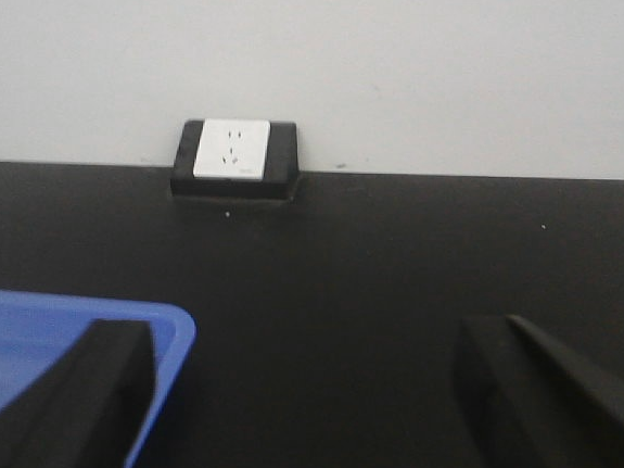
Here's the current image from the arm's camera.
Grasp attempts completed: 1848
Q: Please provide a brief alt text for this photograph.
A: Dark tabletop against a pale wall
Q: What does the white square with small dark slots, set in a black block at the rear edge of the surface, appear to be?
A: It appears to be an electrical power outlet.
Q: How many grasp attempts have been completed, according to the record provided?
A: A total of 1848 grasp attempts have been completed.
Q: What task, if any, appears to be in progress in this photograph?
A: No specific task is evident, as the gripper is open and holds nothing.
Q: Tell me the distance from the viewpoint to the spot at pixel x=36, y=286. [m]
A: 0.507 metres
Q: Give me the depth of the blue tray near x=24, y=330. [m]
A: 0.436 metres
